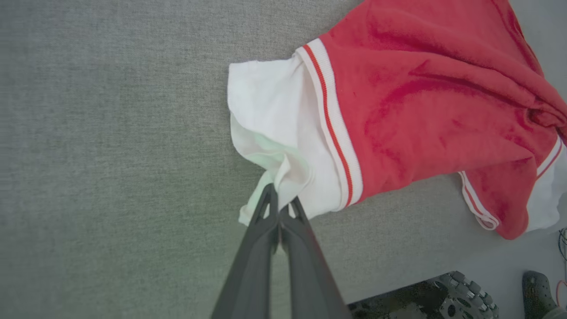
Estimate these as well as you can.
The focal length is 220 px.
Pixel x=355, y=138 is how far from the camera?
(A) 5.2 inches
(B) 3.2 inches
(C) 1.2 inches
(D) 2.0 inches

(A) 5.2 inches

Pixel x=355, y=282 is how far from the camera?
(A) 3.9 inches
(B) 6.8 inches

(B) 6.8 inches

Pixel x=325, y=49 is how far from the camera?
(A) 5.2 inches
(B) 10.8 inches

(A) 5.2 inches

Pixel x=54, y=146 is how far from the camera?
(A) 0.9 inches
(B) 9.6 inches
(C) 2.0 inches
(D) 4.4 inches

(D) 4.4 inches

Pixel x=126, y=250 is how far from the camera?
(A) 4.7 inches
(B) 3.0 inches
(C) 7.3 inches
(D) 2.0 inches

(A) 4.7 inches

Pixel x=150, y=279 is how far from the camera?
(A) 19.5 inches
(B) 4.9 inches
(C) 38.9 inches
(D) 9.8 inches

(B) 4.9 inches

